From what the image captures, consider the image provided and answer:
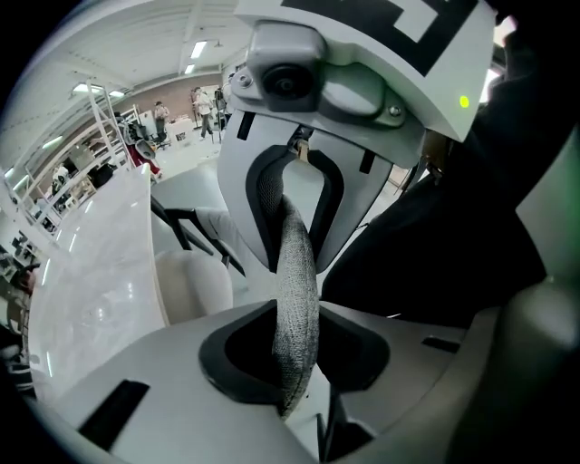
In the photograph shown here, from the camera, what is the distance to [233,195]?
0.477 ft
